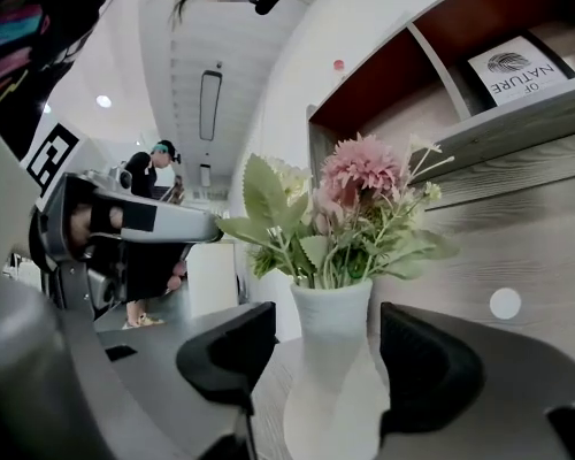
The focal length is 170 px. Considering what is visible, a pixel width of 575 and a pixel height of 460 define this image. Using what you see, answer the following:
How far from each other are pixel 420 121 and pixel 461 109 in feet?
0.681

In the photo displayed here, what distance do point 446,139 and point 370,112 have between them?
0.311m

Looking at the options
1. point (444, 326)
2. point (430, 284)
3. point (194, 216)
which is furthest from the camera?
point (430, 284)

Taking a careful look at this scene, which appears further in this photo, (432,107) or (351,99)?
(351,99)

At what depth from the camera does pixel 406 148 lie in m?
0.292

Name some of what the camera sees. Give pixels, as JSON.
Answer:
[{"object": "white vase", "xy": [329, 382]}]

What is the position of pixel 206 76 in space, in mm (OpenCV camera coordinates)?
(-1206, -2023, 1809)

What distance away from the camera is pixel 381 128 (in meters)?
0.349

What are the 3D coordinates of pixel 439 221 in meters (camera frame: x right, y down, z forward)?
(0.260, -0.010, 0.229)

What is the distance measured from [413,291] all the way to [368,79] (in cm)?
44.7

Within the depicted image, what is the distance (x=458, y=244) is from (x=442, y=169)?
0.415 ft

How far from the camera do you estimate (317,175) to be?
15.57 inches

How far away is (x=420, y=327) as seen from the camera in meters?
0.051

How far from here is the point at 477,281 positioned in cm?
16.4

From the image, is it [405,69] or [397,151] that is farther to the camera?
[397,151]

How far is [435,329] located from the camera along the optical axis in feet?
0.149

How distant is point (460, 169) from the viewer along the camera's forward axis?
0.178 meters

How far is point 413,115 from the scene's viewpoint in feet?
0.868
